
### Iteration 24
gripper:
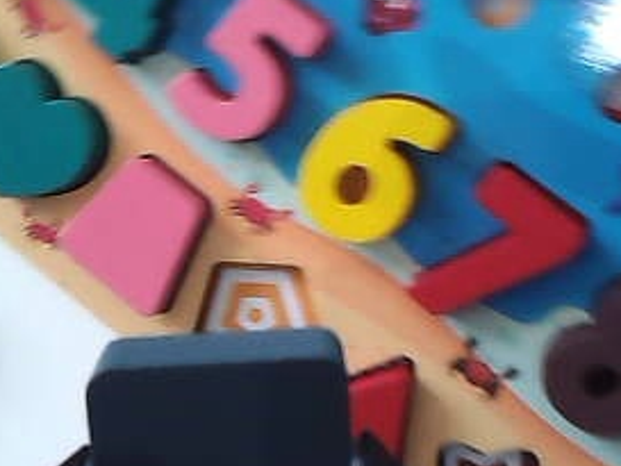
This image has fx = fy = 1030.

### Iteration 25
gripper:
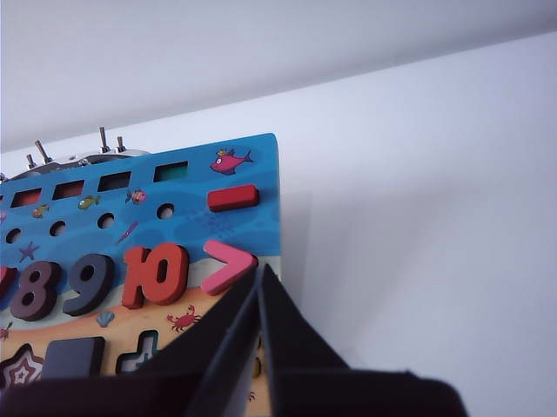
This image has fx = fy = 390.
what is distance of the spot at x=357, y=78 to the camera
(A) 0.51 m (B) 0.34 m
(A) 0.51 m

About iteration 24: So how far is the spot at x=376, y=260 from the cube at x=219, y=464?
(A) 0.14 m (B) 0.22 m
(A) 0.14 m

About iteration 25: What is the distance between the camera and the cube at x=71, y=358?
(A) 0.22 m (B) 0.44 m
(A) 0.22 m

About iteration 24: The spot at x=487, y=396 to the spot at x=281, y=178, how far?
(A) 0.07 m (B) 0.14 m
(A) 0.07 m

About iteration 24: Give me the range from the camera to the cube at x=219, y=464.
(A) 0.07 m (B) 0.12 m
(B) 0.12 m

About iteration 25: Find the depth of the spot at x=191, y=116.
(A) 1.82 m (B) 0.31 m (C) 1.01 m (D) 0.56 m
(D) 0.56 m

